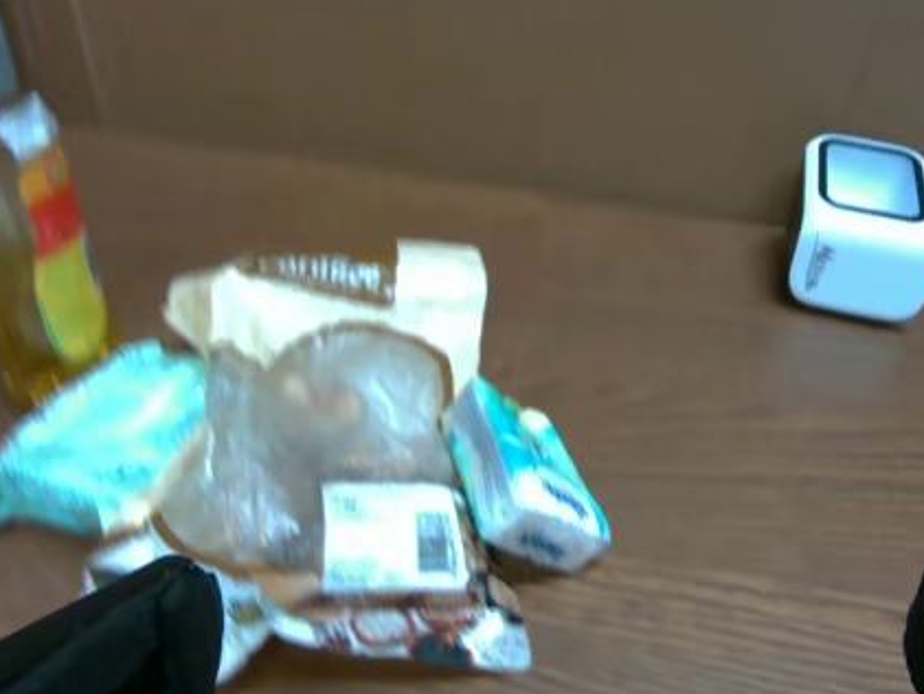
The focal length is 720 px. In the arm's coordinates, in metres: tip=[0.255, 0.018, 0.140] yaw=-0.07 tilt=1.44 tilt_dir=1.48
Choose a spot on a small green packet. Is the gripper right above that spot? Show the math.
Small green packet: pixel (84, 455)
Going straight down, the gripper lands: below the image
Offset right in the image ≈ -0.163 m
Offset up in the image ≈ 0.137 m
Image right, in the arm's axes = (cos(yaw), sin(yaw)) = (cos(-0.07), sin(-0.07)) = (0.998, -0.070)
Image up, in the arm's axes = (-sin(yaw), cos(yaw)) = (0.070, 0.998)
Move = offset right · image right + offset up · image up = -0.163 · (0.998, -0.070) + 0.137 · (0.070, 0.998) = (-0.153, 0.148) m
New position = tip + move = (0.255, 0.018) + (-0.153, 0.148) = (0.102, 0.166) m
Distance to move = √((-0.153)² + 0.148²) = 0.213 m
Lined up (within 0.02 m)? 0.213 ≥ 0.02, so no
